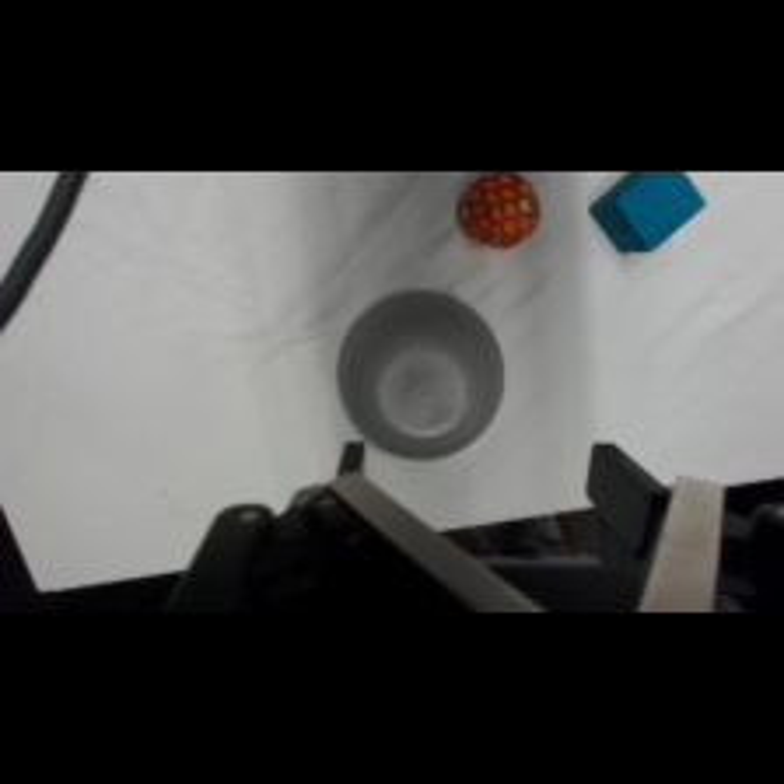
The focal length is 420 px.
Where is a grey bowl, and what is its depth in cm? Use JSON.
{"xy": [421, 376], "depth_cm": 41.5}
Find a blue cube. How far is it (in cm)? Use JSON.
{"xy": [642, 211], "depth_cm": 35.7}
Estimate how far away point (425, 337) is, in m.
0.418
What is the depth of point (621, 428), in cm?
46.7
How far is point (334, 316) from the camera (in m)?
0.433
